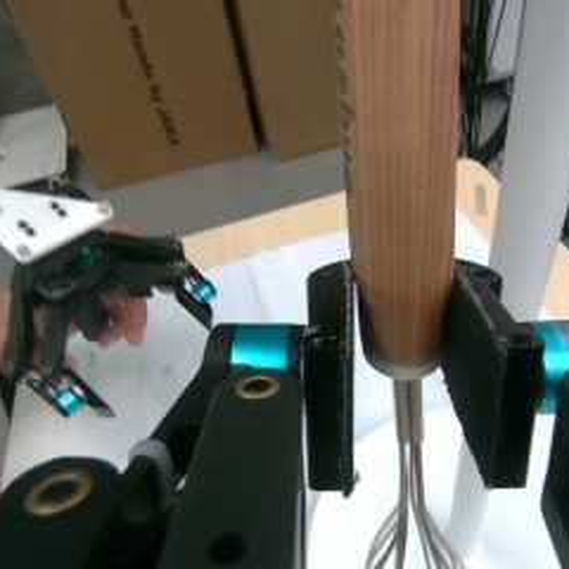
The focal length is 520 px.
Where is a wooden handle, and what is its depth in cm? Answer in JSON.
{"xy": [397, 264], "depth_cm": 9.0}
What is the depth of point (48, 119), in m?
2.29
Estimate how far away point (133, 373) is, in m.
0.49
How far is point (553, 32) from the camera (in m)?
0.11
